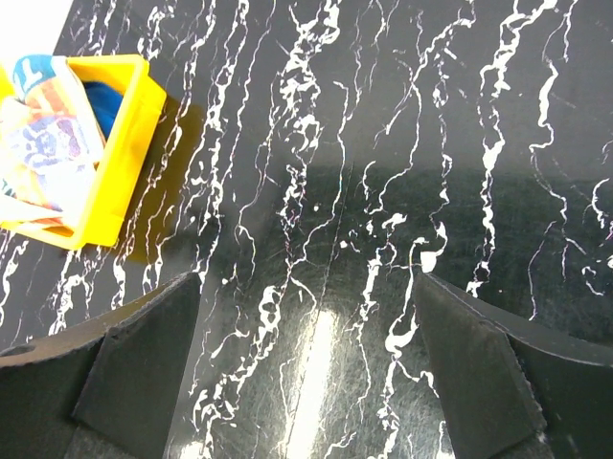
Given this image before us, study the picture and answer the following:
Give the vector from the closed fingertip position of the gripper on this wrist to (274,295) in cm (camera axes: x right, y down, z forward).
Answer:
(-3.4, 4.3, 22.8)

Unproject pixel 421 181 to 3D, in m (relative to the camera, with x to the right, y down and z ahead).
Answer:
(0.104, -0.049, 0.348)

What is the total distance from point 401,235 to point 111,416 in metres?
0.292

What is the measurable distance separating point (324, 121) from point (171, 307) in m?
0.324

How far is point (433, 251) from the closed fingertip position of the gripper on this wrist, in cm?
21.1

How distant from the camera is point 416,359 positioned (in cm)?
31.4

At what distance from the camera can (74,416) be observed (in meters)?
0.071

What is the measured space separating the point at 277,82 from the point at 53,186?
0.992 feet

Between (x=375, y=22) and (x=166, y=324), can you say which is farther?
(x=375, y=22)

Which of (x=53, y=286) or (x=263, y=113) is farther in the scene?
(x=53, y=286)

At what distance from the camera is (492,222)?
1.039ft

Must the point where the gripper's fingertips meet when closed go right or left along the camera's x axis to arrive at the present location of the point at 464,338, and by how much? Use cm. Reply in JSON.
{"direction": "right", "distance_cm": 4.4}

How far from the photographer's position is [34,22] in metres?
0.658

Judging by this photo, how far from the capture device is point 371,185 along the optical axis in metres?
0.366

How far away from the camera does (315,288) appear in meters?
0.362

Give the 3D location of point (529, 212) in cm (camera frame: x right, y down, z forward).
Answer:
(18.1, -1.7, 30.8)

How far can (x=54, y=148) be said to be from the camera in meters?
0.453

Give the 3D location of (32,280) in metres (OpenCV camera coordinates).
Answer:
(-0.393, 0.066, 0.523)

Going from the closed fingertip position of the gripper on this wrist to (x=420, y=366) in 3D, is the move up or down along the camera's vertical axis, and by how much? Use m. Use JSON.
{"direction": "down", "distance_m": 0.092}

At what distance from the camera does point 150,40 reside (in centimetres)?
55.3

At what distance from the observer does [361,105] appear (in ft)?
1.285

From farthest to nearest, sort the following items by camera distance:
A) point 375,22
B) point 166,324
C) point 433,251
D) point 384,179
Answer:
point 375,22 > point 384,179 > point 433,251 > point 166,324

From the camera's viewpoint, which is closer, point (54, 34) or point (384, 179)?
point (384, 179)

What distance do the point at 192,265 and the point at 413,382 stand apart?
10.28 inches

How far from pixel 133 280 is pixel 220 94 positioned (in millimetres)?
255

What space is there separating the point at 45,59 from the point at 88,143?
0.131m

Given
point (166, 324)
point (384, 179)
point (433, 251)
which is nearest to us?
point (166, 324)
